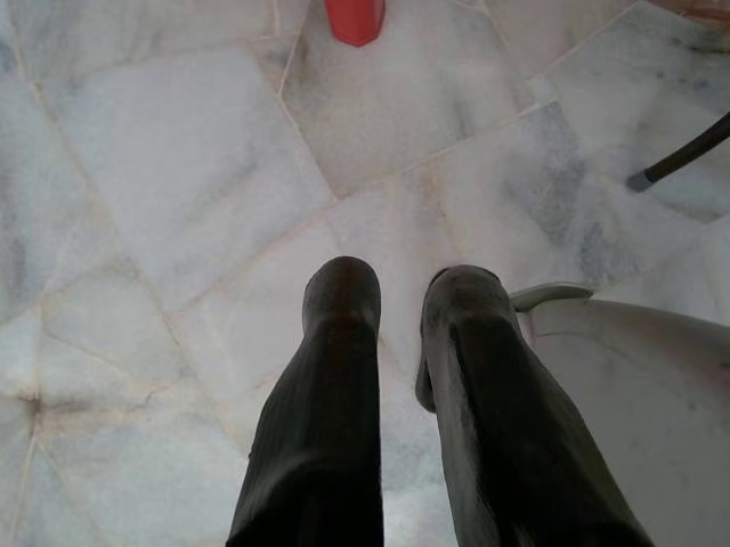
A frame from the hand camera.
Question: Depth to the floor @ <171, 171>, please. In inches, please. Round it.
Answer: The floor @ <171, 171> sits about 26 inches away.

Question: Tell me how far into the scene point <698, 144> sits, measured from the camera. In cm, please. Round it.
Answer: About 55 centimetres from the camera.

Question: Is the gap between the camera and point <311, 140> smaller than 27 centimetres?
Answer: No

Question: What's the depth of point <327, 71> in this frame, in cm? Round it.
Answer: Point <327, 71> sits about 65 centimetres away.

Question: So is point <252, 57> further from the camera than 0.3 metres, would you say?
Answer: Yes

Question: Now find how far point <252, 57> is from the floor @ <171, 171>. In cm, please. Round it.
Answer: ~20 centimetres

